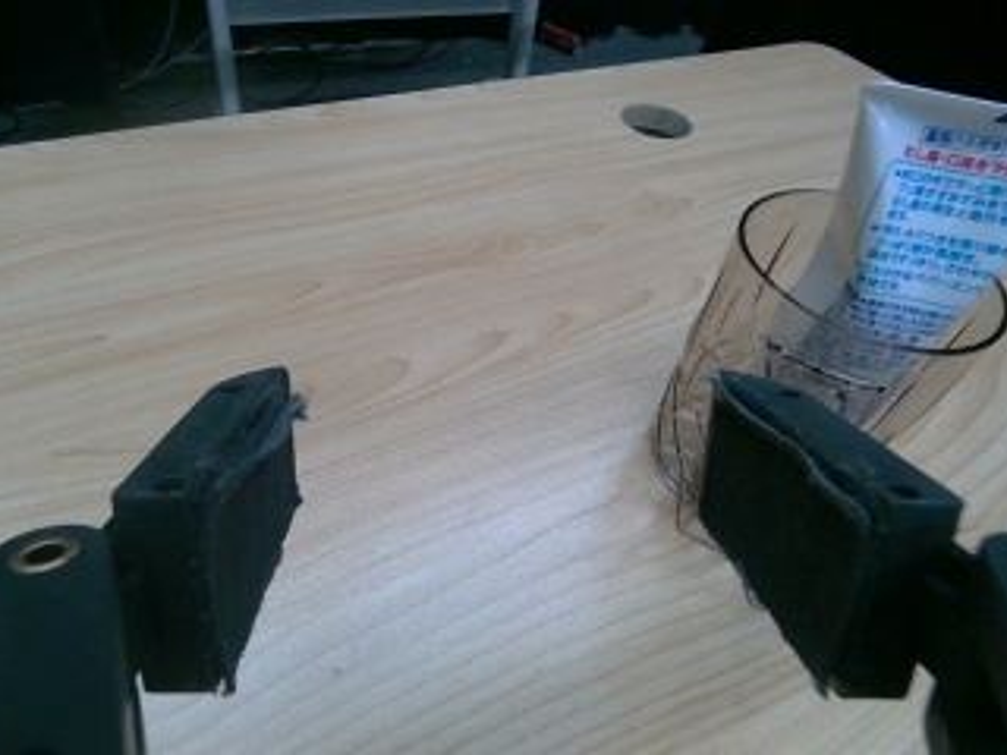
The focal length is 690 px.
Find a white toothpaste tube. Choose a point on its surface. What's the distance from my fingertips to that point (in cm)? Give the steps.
Where the fingertips would meet: pixel (492, 423), depth ≈ 11.4 cm
White toothpaste tube: pixel (970, 171), depth ≈ 16.2 cm
Ahead = object depth − fingertip depth = 16.2 − 11.4 = 4.8 cm
Right of the fingertips ≈ 11.8 cm
Down from the fingertips ≈ -5.7 cm
Straight-line distance = √(ahead² + right² + down²) = √(4.8² + 11.8² + (-5.7)²) = 14.0 cm
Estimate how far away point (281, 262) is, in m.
0.34
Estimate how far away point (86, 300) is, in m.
0.31
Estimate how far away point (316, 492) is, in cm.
25.1
